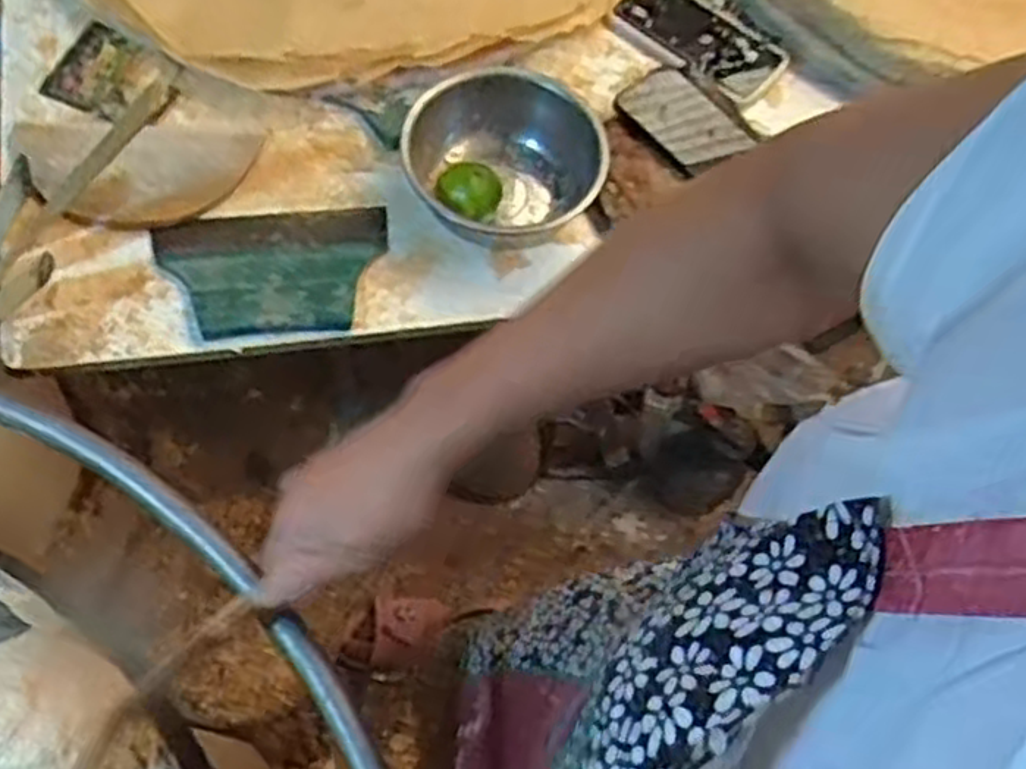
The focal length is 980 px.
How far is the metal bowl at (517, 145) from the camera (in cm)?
82.9
